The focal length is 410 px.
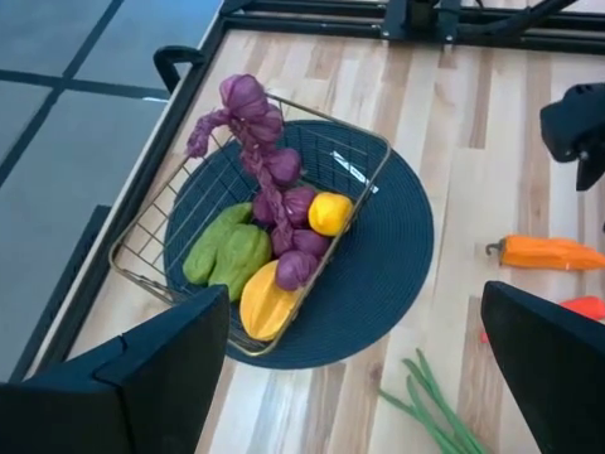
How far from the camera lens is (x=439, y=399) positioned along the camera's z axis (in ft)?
1.455

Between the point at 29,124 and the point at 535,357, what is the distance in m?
2.433

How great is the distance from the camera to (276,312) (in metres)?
0.473

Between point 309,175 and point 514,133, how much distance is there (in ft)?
1.030

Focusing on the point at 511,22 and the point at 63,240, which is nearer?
the point at 511,22

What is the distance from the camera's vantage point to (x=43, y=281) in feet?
5.244

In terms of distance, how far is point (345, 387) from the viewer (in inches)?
18.66

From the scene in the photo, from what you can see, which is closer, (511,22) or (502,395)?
(502,395)

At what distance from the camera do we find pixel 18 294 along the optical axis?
158.9 cm

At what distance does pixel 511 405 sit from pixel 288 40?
2.244ft

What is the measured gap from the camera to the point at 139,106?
6.454 ft

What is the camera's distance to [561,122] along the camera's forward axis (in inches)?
13.15

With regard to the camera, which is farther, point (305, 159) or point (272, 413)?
point (305, 159)

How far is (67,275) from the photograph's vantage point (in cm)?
93.1

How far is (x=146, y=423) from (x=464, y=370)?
1.533ft

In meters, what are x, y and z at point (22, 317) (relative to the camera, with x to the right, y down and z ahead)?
(-1.043, 0.336, 1.542)

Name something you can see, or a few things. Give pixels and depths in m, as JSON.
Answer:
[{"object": "lemon", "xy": [329, 211], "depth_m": 0.499}]

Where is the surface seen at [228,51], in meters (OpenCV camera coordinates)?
(-0.138, -0.331, 0.774)
